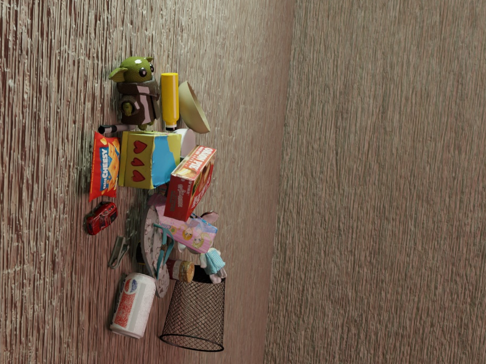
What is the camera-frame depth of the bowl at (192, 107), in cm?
132.0
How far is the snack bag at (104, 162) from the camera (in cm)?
96.0
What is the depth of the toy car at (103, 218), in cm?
98.0
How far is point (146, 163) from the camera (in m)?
1.060
